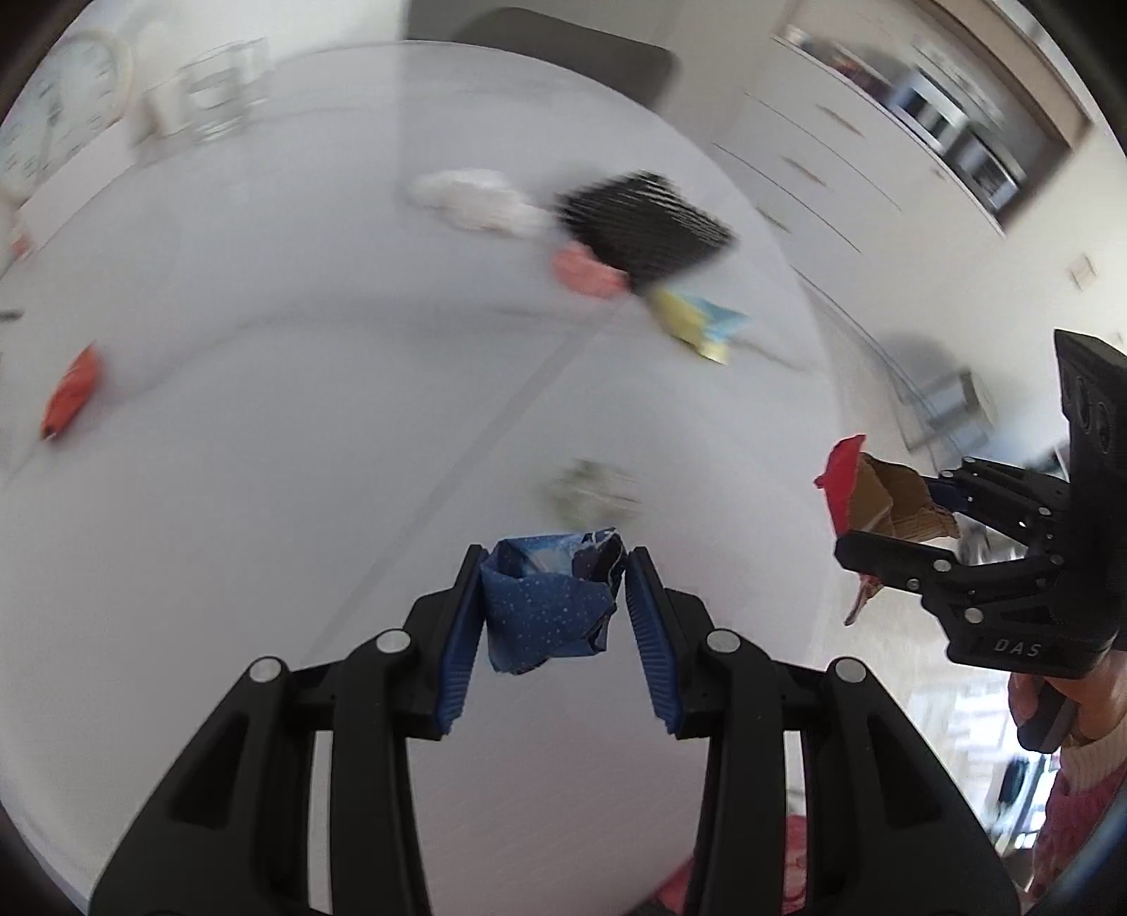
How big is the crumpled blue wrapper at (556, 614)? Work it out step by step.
Real span: about 3.2 cm
Opposite edges: (549, 534), (561, 659)
Apparent span = sqrt((561 - 549)^2 + (659 - 534)^2) = 126 px
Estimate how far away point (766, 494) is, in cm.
26.1
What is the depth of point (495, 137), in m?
0.354
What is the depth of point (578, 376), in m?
0.260
